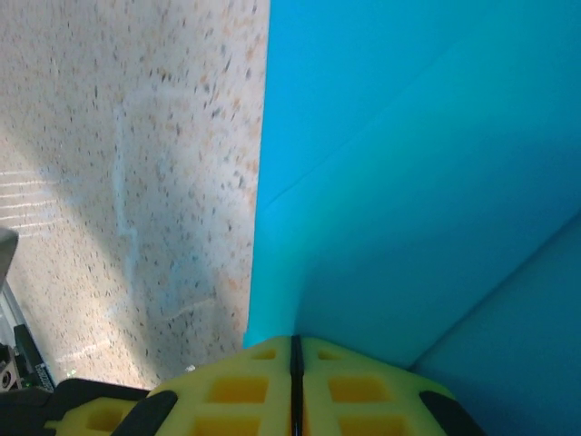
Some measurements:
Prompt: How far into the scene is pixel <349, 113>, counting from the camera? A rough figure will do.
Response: about 7 centimeters

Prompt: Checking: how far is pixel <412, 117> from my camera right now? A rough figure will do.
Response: about 6 centimeters

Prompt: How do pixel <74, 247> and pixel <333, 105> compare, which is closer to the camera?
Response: pixel <333, 105>

